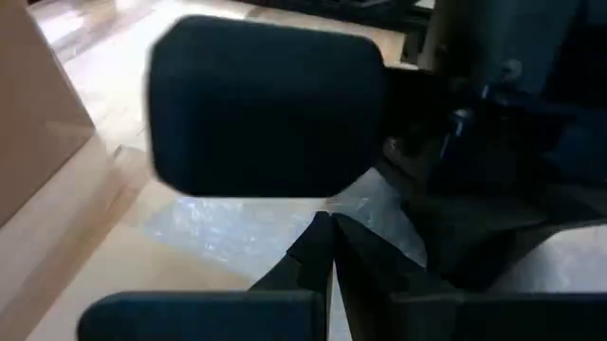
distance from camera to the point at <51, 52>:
9.6 inches.
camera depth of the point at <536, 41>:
2.6 inches.
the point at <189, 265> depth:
8.2 inches.
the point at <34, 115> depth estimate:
9.3 inches.
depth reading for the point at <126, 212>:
9.0 inches.
